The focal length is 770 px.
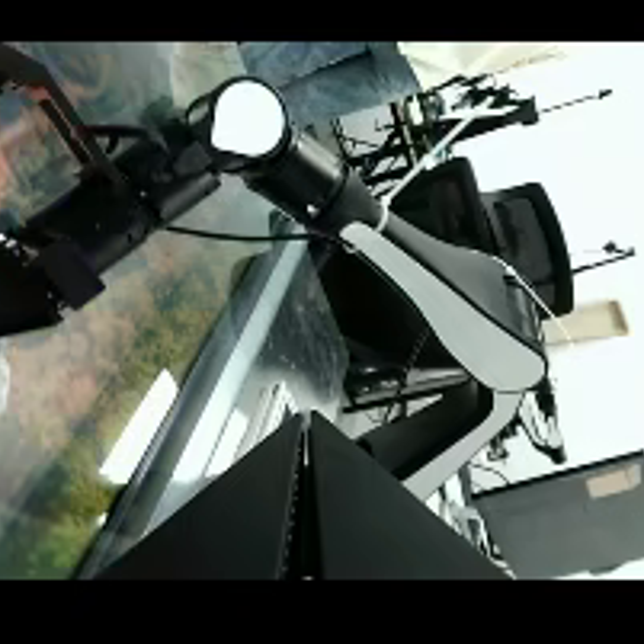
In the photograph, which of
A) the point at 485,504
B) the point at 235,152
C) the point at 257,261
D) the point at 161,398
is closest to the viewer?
the point at 235,152

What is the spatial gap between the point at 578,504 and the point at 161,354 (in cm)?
120.9

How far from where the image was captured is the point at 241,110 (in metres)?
0.532

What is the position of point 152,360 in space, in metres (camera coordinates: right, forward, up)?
(-0.162, 0.732, -0.037)

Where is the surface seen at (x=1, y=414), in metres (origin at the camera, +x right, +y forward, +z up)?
(-0.219, 0.521, -0.064)

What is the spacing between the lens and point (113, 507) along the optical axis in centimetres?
62.8

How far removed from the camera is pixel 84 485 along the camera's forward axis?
0.596 metres

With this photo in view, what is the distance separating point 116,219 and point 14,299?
8.7 centimetres

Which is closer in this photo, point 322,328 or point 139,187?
point 139,187

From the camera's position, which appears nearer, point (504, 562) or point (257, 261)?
point (257, 261)

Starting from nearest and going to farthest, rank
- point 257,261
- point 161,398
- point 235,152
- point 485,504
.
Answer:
point 235,152, point 161,398, point 257,261, point 485,504

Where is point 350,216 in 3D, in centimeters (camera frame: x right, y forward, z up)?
(2.1, 57.3, 7.9)

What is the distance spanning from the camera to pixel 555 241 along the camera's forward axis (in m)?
1.737

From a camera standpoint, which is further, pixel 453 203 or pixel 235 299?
pixel 453 203

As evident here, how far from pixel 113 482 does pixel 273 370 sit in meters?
0.401

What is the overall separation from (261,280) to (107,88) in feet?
1.254

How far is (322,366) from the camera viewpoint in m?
1.223

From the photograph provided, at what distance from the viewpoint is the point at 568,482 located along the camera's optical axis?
160.7 centimetres

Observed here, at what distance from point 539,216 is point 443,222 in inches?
8.55

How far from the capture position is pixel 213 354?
2.826 ft

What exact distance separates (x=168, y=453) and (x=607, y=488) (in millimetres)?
1188

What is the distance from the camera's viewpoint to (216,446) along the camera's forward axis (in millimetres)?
804

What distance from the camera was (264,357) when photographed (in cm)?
99.0
